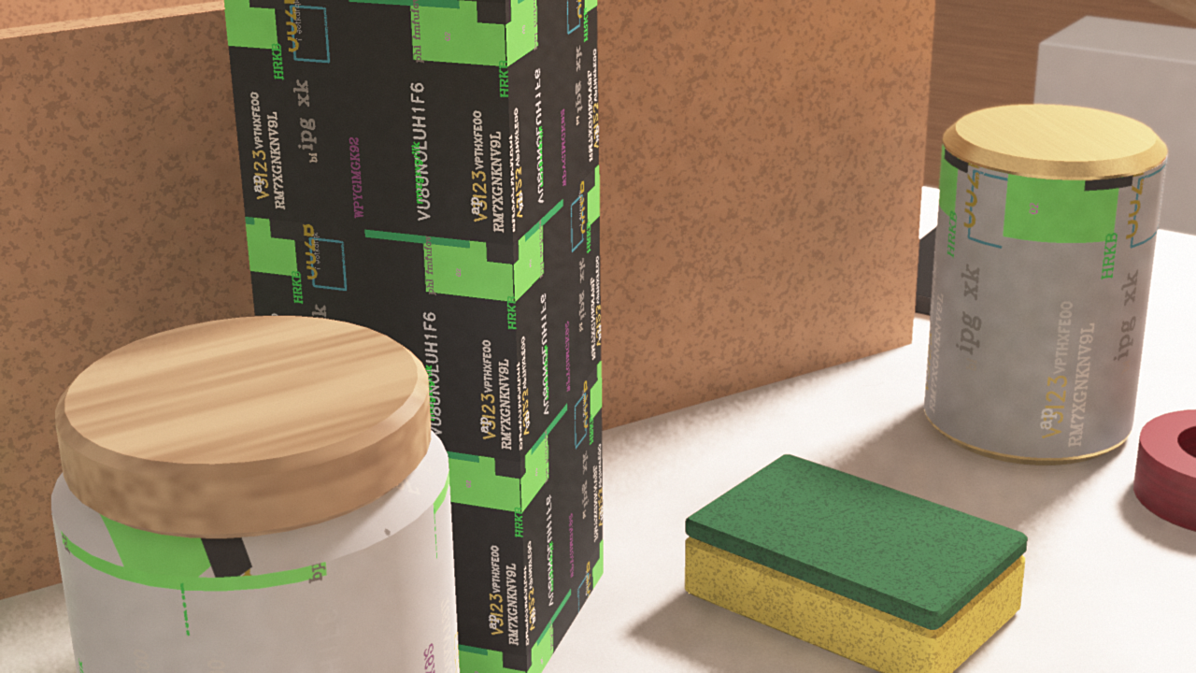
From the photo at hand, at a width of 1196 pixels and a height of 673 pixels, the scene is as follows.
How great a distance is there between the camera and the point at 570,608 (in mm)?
507

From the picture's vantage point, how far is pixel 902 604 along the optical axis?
1.550 feet

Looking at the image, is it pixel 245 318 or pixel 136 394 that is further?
pixel 245 318

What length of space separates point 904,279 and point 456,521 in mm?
279

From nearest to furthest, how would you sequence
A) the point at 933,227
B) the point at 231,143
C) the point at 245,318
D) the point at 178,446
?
the point at 178,446 → the point at 245,318 → the point at 231,143 → the point at 933,227

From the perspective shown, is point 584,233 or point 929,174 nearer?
point 584,233

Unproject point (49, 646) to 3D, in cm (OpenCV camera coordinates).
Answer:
(-16.0, 9.0, 50.4)

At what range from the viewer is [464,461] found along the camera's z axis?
455 mm

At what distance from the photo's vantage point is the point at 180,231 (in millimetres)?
518

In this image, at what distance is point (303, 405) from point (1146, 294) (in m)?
0.360

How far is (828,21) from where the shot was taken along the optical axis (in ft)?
2.028

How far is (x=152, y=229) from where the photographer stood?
513mm

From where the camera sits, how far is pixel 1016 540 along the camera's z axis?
1.645ft

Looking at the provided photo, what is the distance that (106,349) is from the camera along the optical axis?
1.700 feet

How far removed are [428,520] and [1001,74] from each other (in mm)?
3854

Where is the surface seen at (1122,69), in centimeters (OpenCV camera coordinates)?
(88.2, -44.8, 291.4)

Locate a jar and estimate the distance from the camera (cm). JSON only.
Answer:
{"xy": [255, 505], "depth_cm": 30.5}

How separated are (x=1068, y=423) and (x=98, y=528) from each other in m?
0.371

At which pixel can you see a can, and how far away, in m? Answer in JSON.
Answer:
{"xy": [1042, 280], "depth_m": 0.569}
